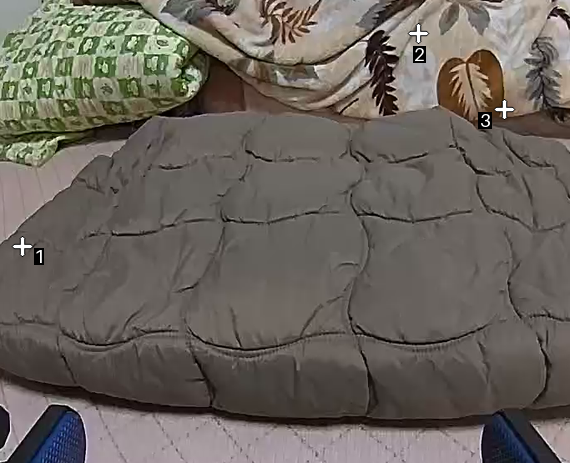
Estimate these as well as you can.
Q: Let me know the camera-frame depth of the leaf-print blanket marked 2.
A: 77.0 centimeters
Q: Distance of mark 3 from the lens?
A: 72.7 centimeters
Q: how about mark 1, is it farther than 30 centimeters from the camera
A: Yes
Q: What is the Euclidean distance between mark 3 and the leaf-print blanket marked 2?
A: 18.5 centimeters
